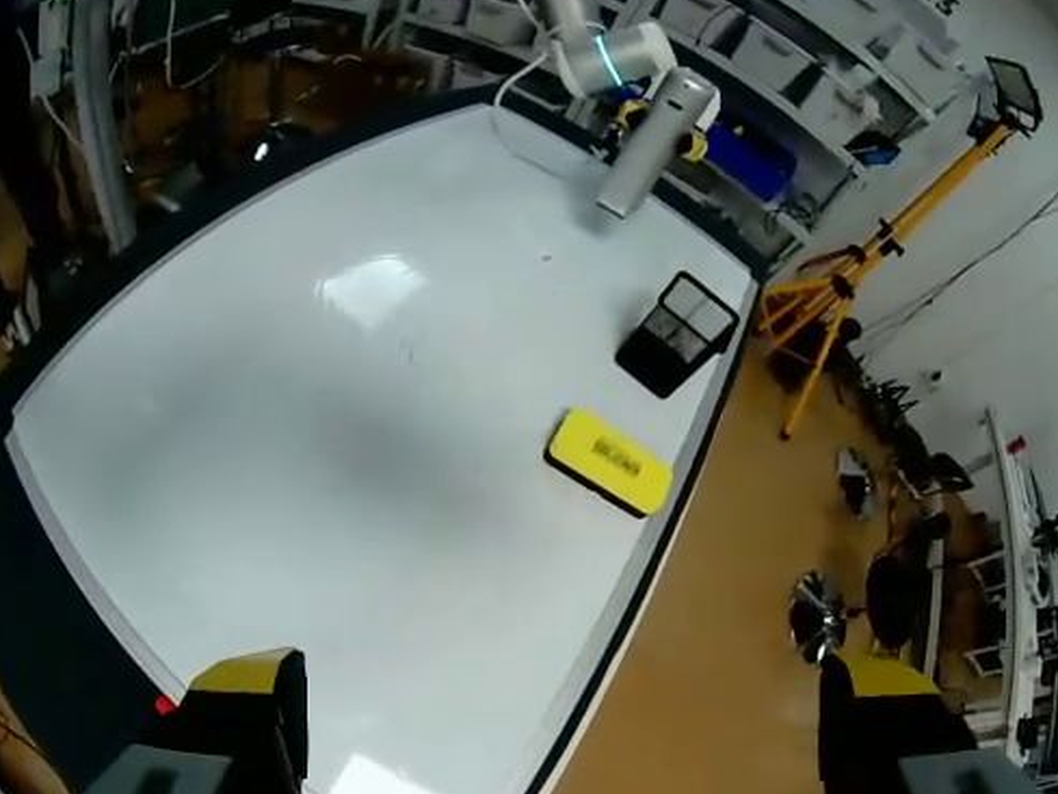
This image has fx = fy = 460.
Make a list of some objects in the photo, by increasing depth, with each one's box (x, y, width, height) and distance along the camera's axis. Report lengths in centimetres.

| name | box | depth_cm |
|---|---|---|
| yellow whiteboard eraser | [543, 409, 130, 108] | 38.2 |
| black mesh pen holder | [614, 270, 124, 128] | 38.9 |
| blue plastic object | [705, 123, 91, 80] | 142.4 |
| white storage bin | [450, 58, 48, 33] | 158.9 |
| yellow tripod | [757, 58, 286, 381] | 162.4 |

